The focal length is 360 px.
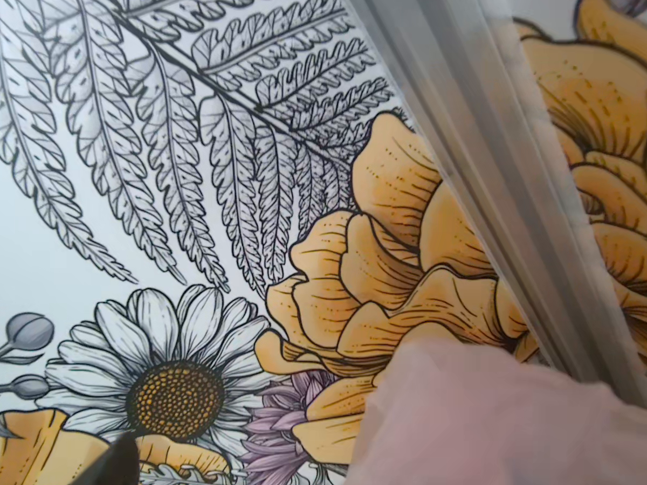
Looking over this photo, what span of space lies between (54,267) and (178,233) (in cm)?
5.9

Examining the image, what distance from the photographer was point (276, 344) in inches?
8.40

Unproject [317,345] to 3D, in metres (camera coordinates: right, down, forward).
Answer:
(-0.004, 0.060, 0.222)

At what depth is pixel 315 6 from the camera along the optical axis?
164 mm

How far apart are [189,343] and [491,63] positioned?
7.59 inches

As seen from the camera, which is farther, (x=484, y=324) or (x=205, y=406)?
(x=484, y=324)

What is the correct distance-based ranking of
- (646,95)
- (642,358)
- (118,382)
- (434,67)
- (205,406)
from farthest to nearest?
(642,358) → (205,406) → (118,382) → (434,67) → (646,95)

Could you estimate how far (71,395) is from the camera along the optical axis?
185 mm

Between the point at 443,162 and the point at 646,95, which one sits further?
the point at 443,162

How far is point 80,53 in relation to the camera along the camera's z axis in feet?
0.466

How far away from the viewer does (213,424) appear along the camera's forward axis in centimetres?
21.8

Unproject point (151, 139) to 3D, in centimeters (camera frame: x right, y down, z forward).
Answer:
(-7.8, -4.3, 16.0)

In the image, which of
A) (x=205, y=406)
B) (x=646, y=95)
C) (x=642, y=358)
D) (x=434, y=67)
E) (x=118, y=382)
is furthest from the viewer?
(x=642, y=358)

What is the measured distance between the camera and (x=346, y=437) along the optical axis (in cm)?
25.5

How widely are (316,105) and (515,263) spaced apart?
5.87 inches

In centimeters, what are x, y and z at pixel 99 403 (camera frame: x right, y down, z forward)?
(-12.5, 8.3, 19.1)

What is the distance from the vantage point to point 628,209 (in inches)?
6.62

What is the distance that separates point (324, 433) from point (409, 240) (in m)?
0.136

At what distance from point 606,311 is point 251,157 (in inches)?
8.85

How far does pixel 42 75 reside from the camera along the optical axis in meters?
0.141

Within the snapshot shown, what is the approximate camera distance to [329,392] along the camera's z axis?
23.7 centimetres

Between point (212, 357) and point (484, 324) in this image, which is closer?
point (212, 357)

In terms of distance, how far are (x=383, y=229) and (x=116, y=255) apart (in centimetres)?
14.1
